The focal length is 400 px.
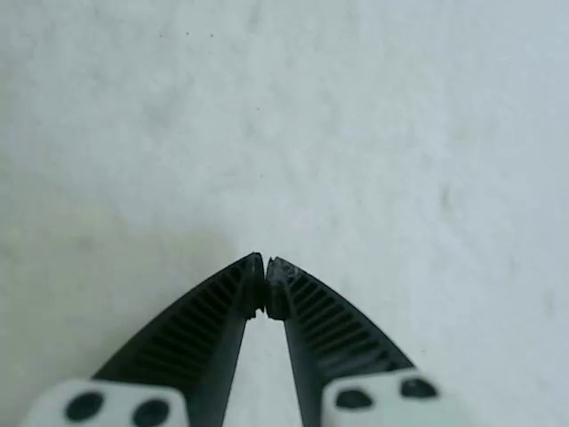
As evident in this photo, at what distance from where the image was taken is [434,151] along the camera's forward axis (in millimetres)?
208

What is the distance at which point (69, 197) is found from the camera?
155 millimetres

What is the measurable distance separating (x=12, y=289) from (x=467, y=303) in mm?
195

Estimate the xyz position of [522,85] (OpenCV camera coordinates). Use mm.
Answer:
(133, -75, 234)

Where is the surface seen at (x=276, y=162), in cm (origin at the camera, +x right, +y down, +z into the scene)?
(-0.8, -2.3, 18.2)

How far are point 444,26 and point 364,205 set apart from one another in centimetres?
11.7

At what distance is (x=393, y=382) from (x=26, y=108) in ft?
0.537

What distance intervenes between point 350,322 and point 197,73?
0.434 feet

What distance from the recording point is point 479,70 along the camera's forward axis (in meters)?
0.227

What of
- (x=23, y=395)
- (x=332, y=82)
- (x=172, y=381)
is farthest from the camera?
(x=332, y=82)

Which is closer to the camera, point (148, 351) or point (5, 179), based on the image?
point (148, 351)

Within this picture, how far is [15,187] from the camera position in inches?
5.93

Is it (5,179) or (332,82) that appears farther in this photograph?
(332,82)

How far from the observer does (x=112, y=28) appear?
6.74 inches

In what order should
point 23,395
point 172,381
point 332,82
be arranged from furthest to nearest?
point 332,82, point 23,395, point 172,381

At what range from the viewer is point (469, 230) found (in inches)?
8.11

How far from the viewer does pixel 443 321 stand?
0.633 ft

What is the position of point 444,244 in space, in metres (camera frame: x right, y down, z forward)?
(0.075, 0.015, 0.200)

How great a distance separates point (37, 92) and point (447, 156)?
18.9cm

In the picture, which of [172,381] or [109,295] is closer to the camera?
[172,381]

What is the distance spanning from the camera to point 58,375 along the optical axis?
0.145 meters

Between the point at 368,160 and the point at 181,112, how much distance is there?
0.294 feet

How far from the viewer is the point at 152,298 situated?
158 millimetres
